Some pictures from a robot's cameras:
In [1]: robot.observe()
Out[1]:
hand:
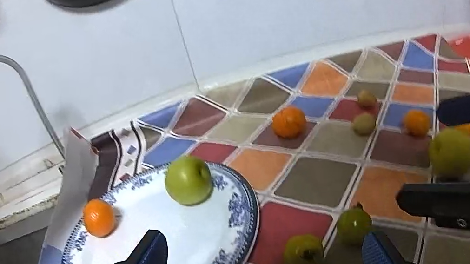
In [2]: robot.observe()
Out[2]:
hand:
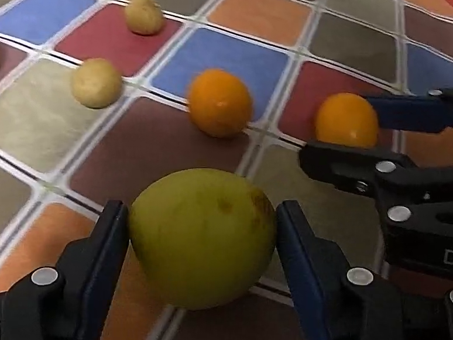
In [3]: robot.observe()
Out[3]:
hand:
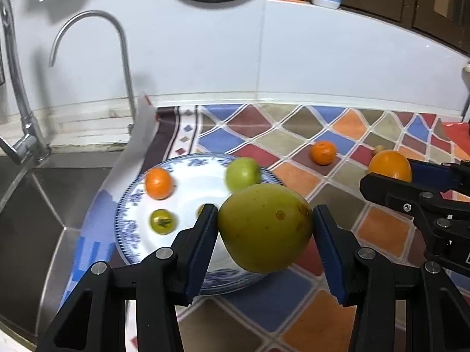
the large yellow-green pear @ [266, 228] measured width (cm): 4.8
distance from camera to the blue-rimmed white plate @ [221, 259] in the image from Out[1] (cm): 21.6
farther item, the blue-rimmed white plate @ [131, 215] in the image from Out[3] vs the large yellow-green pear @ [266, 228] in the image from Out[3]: blue-rimmed white plate
